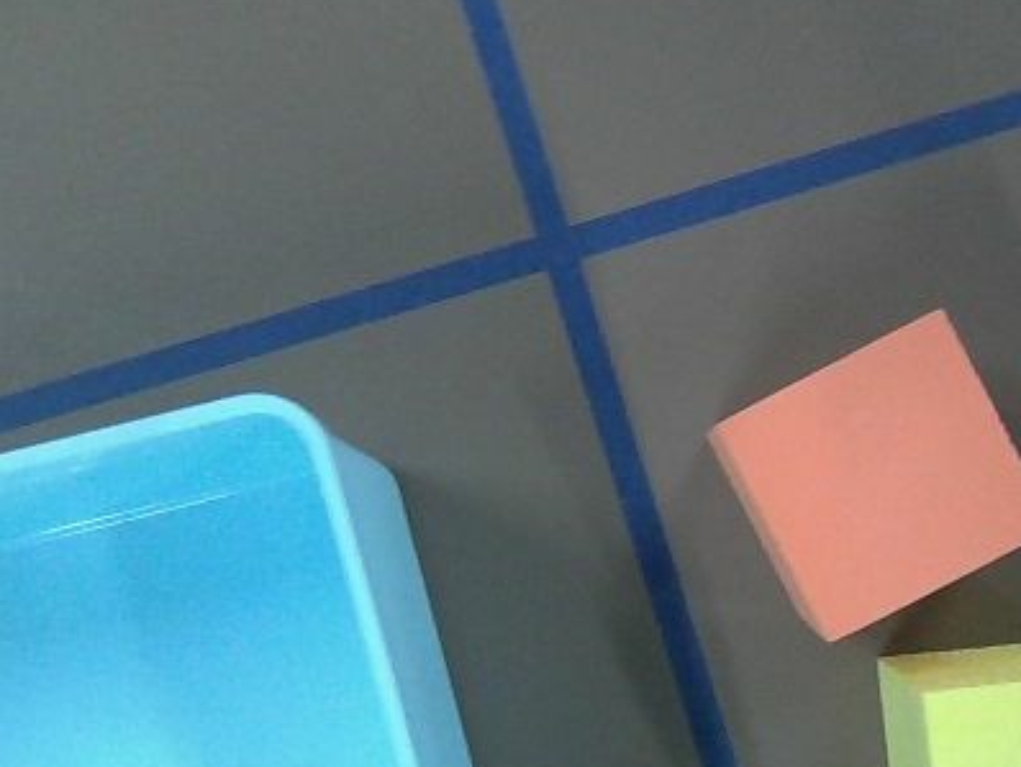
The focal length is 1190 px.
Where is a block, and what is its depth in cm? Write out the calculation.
Position in the image: (876, 473)
Endpoints: (762, 539), (997, 418)
Apparent span = √((997 - 762)² + (539 - 418)²) = 264 px
Physical span ≈ 6.5 cm
Depth = focal length · physical span / apparent span = 1190 · 6.5 / 264 = 29.3 cm
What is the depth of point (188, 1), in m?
0.343
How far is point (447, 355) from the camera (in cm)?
34.8
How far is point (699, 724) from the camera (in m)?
0.353
